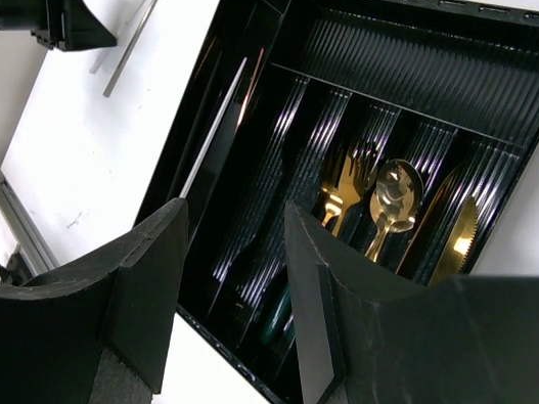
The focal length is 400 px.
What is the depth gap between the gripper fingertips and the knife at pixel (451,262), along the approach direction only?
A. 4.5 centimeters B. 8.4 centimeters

A. 4.5 centimeters

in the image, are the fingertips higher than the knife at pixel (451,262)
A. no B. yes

B. yes

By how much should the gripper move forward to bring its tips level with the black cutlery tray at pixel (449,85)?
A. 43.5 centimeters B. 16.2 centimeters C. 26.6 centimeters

B. 16.2 centimeters

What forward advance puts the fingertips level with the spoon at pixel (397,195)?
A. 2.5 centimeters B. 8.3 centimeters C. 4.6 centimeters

B. 8.3 centimeters

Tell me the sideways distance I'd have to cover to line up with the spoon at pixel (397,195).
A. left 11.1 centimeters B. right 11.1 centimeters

B. right 11.1 centimeters

